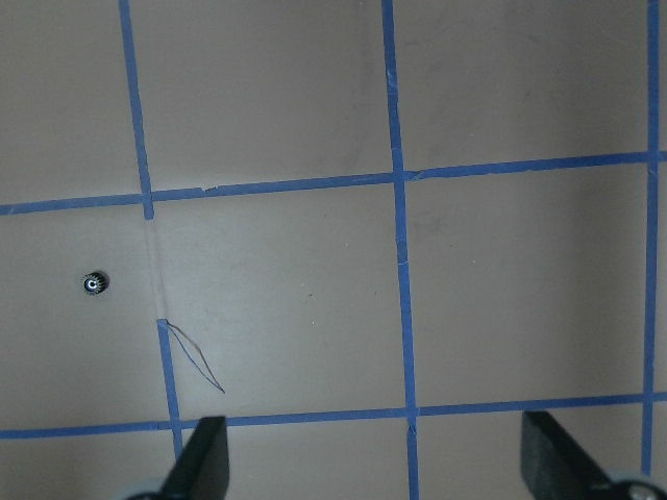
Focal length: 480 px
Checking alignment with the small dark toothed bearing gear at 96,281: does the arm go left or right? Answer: left
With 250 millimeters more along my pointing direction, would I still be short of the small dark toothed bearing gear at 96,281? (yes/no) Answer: yes
